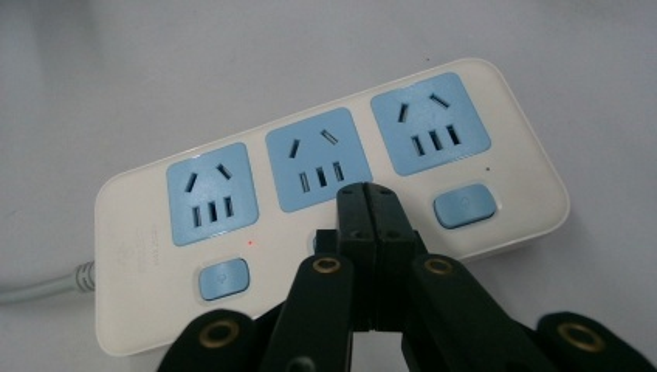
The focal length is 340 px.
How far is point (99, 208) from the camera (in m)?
0.134
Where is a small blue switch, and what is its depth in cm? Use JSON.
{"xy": [464, 205], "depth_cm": 10.8}
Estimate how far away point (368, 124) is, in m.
0.124
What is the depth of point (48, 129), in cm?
19.6
